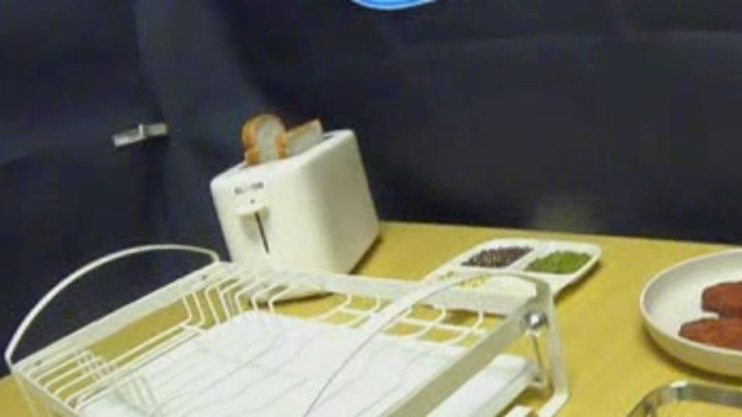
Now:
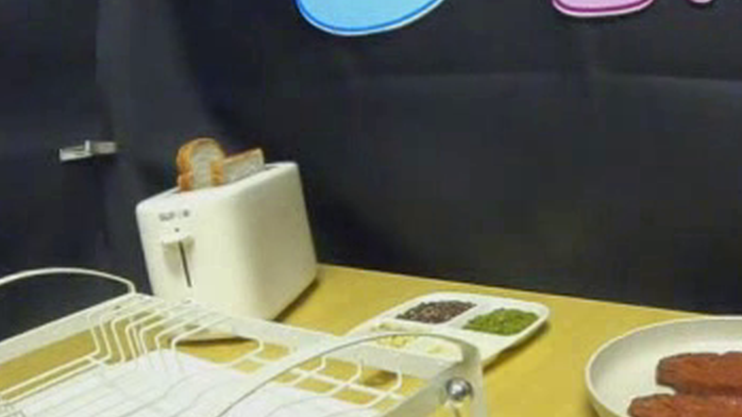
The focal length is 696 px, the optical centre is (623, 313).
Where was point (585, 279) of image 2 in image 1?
[630, 221]
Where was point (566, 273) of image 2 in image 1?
[612, 216]
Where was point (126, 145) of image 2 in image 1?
[177, 127]
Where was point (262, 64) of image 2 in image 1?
[307, 42]
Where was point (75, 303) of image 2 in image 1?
[160, 277]
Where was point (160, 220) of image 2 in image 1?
[235, 193]
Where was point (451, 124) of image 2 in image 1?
[497, 85]
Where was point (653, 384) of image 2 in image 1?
[699, 309]
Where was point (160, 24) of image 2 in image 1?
[199, 9]
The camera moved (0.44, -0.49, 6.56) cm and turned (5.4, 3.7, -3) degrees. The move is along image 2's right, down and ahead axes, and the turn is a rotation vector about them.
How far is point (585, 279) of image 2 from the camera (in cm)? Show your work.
In image 1: (630, 221)
Lens distortion: too large to triangulate
Depth by eye ≈ 73.6 cm
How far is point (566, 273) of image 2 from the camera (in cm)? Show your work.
In image 1: (612, 216)
Lens distortion: too large to triangulate
Depth by eye ≈ 74.3 cm
